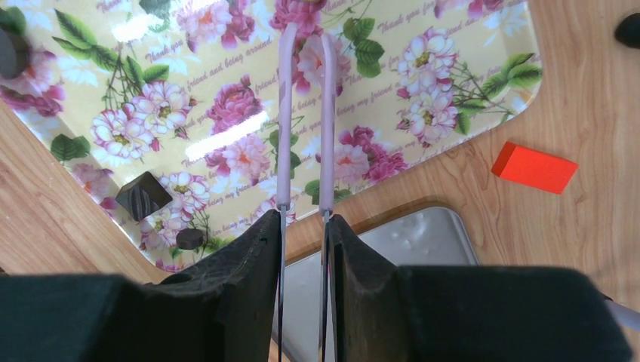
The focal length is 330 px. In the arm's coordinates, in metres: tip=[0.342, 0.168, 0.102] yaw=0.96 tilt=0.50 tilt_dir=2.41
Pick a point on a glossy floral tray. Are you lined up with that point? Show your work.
Glossy floral tray: pixel (143, 94)
Going straight down, the gripper lands at: (302, 161)
Error right in the picture ~ -0.101 m
Error up in the picture ~ 0.048 m
Picture right, in the arm's axes = (cos(yaw), sin(yaw)) = (cos(0.96), sin(0.96)) = (0.574, 0.819)
Picture up, in the arm's axes = (-sin(yaw), cos(yaw)) = (-0.819, 0.574)
Move = error right * picture right + error up * picture up = -0.101 * (0.574, 0.819) + 0.048 * (-0.819, 0.574) = (-0.097, -0.055) m
Target = tip + move = (0.342, 0.168) + (-0.097, -0.055) = (0.245, 0.113) m
Distance to move = sqrt((-0.097)**2 + (-0.055)**2) = 0.112 m
Lined up (within 0.02 m)? 0.112 >= 0.02, so no
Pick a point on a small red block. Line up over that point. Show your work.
Small red block: pixel (525, 166)
Going straight down, the gripper lands at: (302, 161)
Error right in the picture ~ 0.154 m
Error up in the picture ~ -0.005 m
Picture right, in the arm's axes = (cos(yaw), sin(yaw)) = (cos(0.96), sin(0.96)) = (0.574, 0.819)
Picture up, in the arm's axes = (-sin(yaw), cos(yaw)) = (-0.819, 0.574)
Move = error right * picture right + error up * picture up = 0.154 * (0.574, 0.819) + (-0.005) * (-0.819, 0.574) = (0.092, 0.123) m
Target = tip + move = (0.342, 0.168) + (0.092, 0.123) = (0.434, 0.291) m
Distance to move = sqrt(0.092**2 + 0.123**2) = 0.154 m
Lined up before the move (within 0.02 m)? 0.154 >= 0.02, so no
